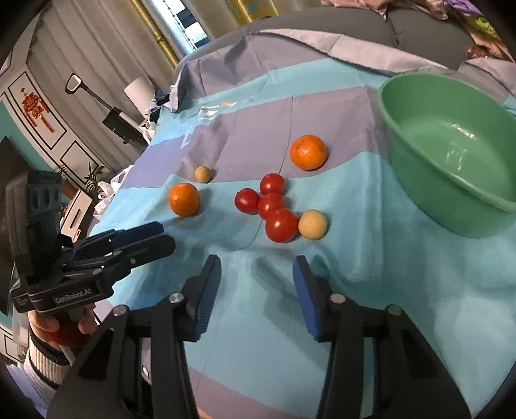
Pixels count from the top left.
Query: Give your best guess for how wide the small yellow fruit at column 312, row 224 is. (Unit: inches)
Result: 1.0 in
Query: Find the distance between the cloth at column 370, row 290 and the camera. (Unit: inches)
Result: 4.2 in
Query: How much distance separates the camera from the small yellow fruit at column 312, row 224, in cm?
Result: 15.8 cm
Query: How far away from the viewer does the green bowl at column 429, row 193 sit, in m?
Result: 0.108 m
